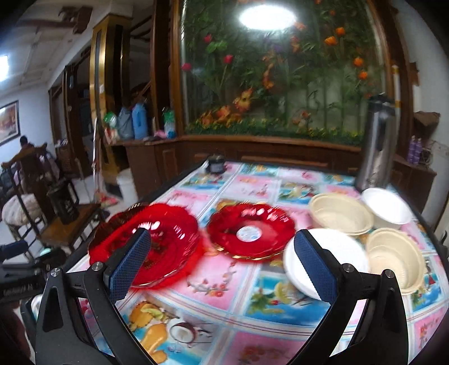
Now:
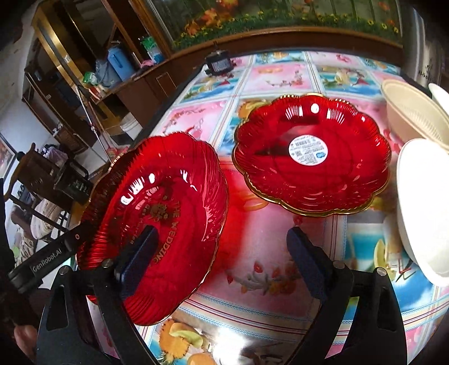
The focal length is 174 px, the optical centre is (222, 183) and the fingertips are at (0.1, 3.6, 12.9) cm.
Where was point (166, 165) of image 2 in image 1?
[167, 222]
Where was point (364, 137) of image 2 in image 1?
[284, 230]
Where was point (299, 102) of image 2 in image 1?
[253, 207]
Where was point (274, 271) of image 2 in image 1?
[213, 285]
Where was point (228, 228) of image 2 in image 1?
[193, 261]
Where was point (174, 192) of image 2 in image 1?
[166, 237]
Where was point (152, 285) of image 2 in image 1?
[139, 282]
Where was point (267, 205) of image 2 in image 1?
[217, 255]
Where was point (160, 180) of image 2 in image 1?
[159, 228]
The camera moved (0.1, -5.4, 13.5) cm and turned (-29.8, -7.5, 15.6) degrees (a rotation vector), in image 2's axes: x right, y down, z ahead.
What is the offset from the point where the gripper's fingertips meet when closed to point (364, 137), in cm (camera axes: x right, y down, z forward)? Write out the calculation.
In image 1: (284, 230)
Lens distortion: too large to triangulate
Depth ≈ 13.1 cm
Right of the camera ≈ 14.8 cm
Down from the camera ≈ -4.7 cm
Offset = (right, down, depth) − fingertips = (14.8, -4.7, 13.1) − (0.1, 3.6, 12.9) = (14.7, -8.3, 0.2) cm
Between the fingers? no
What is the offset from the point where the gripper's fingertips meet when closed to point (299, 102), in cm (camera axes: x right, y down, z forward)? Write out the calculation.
In image 1: (253, 207)
Lens distortion: too large to triangulate
Depth ≈ 17.2 cm
Right of the camera ≈ 9.0 cm
Down from the camera ≈ -9.5 cm
Offset = (right, down, depth) − fingertips = (9.0, -9.5, 17.2) − (0.1, 3.6, 12.9) = (8.9, -13.1, 4.3) cm
Between the fingers? no
